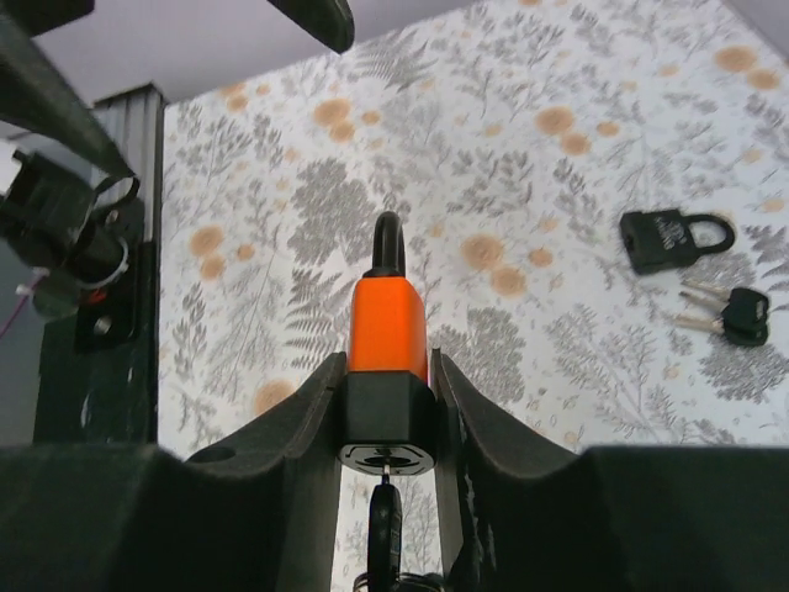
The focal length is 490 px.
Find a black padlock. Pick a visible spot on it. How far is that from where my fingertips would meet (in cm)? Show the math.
Where the fingertips would meet: at (390, 363), depth ≈ 14.9 cm
Black padlock: at (658, 237), depth ≈ 40.7 cm
Forward = object depth - fingertip depth = 40.7 - 14.9 = 25.8 cm
Right of the fingertips ≈ 22.5 cm
Down from the fingertips ≈ -7.3 cm
Distance = √(forward² + right² + down²) = √(25.8² + 22.5² + (-7.3)²) = 35.0 cm
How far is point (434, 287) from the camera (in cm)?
45.6
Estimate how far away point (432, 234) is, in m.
0.484
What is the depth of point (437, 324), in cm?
43.8
